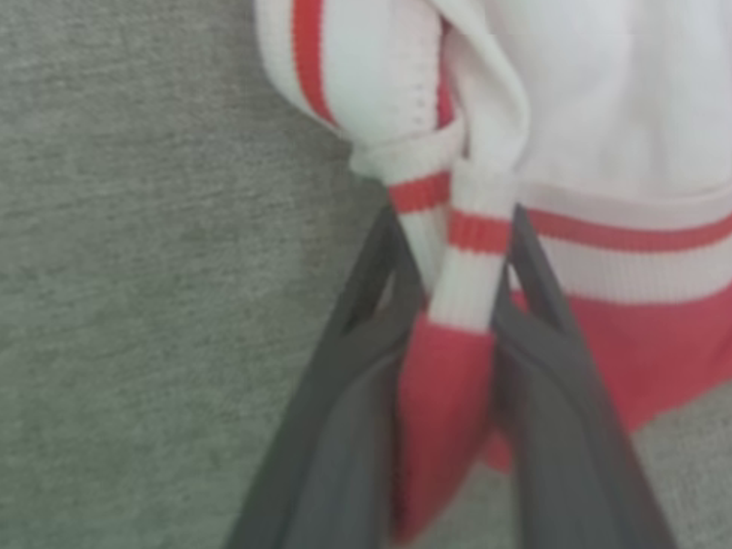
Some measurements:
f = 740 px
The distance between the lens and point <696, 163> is 0.09 meters.
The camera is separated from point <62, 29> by 0.12 meters.
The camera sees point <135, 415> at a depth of 0.12 meters.
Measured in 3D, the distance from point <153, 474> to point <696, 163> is 0.09 meters.
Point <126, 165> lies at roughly 0.12 meters from the camera.
